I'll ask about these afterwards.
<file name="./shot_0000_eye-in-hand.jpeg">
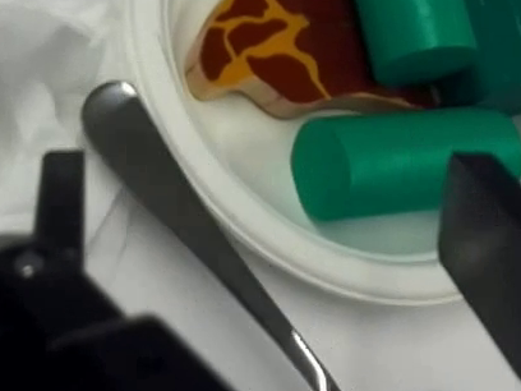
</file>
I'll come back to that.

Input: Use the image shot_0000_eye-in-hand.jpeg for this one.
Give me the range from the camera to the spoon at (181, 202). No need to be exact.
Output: Maybe 25 centimeters.
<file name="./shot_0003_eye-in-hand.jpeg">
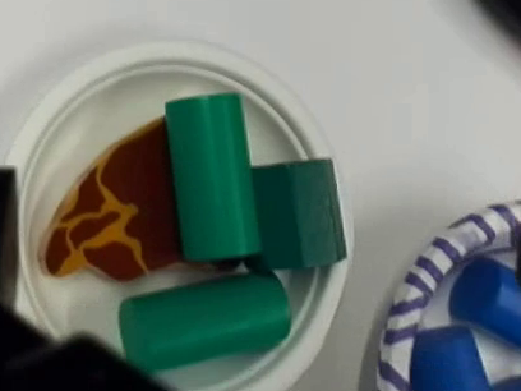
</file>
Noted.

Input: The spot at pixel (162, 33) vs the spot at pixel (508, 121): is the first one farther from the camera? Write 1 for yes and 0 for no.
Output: 0
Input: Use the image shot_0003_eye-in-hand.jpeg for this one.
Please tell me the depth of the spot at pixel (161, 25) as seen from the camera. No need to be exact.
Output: It's about 39 centimeters away.
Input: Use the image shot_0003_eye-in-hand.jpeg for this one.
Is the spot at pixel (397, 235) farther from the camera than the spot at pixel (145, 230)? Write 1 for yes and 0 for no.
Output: 1
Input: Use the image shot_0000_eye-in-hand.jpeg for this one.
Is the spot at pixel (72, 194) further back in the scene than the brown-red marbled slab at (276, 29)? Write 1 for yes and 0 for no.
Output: 0
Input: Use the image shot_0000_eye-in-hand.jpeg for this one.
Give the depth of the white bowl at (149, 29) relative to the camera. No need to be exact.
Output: The white bowl at (149, 29) sits about 25 centimeters away.
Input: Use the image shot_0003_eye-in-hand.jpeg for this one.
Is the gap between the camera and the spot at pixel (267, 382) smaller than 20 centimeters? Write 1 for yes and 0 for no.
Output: 0
